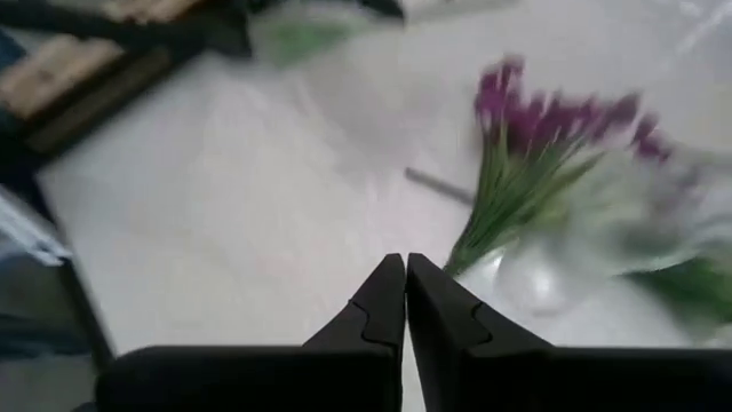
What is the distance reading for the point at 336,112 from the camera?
0.350 metres

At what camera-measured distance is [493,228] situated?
288 millimetres

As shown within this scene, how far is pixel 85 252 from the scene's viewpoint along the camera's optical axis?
0.340 m

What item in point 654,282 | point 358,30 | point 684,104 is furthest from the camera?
point 358,30

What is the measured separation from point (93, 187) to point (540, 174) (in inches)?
16.60

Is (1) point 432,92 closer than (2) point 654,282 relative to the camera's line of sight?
No

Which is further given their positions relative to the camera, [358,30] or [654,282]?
[358,30]

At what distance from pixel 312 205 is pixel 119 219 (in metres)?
0.191

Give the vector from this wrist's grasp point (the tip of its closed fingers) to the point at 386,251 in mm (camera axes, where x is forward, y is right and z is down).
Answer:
(187, 3, 17)

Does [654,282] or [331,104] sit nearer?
[654,282]

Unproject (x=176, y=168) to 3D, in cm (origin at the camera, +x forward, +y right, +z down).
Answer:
(35.7, -18.8, -3.8)

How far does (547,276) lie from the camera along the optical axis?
10.61 inches

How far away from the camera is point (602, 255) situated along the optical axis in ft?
0.881

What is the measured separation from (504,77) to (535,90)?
0.030m

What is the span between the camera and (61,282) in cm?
33.3

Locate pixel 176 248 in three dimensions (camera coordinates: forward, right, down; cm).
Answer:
(32.7, -17.2, 3.7)

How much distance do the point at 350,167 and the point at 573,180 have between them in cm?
18.4

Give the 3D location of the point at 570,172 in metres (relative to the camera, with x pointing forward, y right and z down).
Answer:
(0.294, 0.161, -0.028)

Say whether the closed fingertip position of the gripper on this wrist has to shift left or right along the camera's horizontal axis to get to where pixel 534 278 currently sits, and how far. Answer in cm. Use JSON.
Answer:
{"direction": "right", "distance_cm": 11.2}

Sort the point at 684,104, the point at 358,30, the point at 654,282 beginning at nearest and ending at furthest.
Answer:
the point at 654,282
the point at 684,104
the point at 358,30

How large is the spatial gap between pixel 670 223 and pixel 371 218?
22.4 cm

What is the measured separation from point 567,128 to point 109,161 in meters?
0.439

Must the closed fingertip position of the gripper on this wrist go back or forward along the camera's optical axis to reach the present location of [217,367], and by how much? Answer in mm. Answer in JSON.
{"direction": "back", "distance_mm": 75}

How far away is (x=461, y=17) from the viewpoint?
1.197ft

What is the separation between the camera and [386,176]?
319 millimetres

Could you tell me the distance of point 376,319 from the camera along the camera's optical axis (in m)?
0.065

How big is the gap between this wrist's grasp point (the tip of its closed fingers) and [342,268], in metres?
0.192
